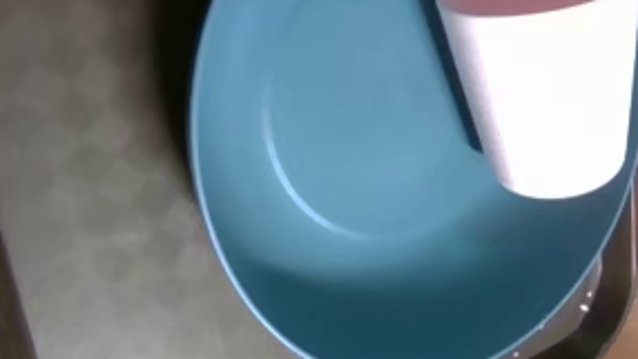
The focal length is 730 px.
- What's the camera depth reading for the spot at pixel 420,18, in metres?
= 0.29
- Find out if the spot at pixel 489,344 is farther than 0.6 m from the camera
= no
- Work out which of the spot at pixel 152,150 and the spot at pixel 447,290 is closer to the camera.
= spot at pixel 152,150
- Check: the spot at pixel 616,319 nearer than 0.7 m to camera?
= yes
- how far is it the spot at pixel 489,344 to the spot at pixel 616,319
Give it in metres.
= 0.12
